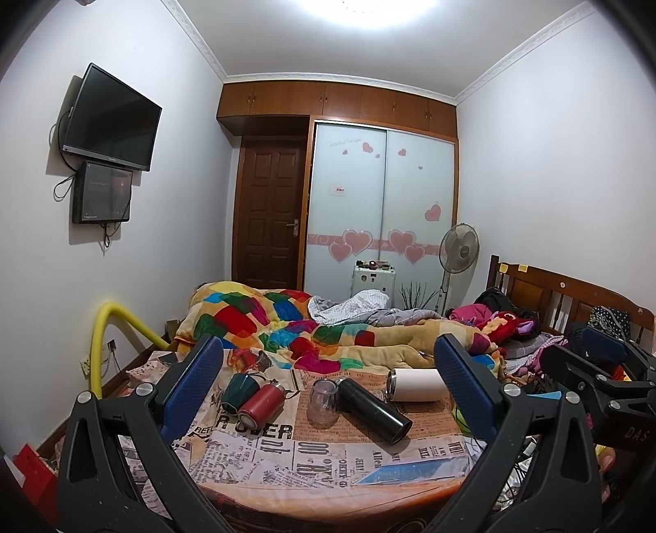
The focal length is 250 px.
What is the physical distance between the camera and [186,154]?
1769 millimetres

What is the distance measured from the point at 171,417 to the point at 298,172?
3.107 metres

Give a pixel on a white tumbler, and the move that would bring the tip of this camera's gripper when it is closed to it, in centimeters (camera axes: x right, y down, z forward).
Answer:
(416,385), offset (20.5, 24.6, 38.2)

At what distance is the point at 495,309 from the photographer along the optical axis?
1.312 meters

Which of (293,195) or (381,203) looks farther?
(293,195)

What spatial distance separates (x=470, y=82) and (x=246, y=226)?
10.062 feet

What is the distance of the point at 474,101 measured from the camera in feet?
5.964

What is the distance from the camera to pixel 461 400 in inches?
3.10

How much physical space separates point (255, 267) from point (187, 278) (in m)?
1.092

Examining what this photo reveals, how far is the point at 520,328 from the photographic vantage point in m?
0.993

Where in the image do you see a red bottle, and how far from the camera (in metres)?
(260, 404), 0.451 metres

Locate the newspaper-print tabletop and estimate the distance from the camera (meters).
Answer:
(287, 458), 0.362 meters

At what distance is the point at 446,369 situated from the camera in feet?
0.311

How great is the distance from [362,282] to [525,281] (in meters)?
1.321

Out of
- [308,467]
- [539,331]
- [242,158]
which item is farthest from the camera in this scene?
[242,158]

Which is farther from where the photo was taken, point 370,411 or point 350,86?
point 350,86

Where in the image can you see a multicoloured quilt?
[287,324]

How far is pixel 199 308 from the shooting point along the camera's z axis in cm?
98.9

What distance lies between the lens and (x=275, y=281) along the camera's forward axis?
3.111 meters

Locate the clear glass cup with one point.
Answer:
[324,404]

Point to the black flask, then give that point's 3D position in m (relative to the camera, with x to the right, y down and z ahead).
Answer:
(373, 410), at (0.093, 0.300, 0.450)

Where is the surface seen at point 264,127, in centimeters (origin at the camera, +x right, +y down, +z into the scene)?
(-73.5, -157.5, 253.0)

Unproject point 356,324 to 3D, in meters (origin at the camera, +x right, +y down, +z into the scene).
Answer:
(0.122, 0.267, 1.091)
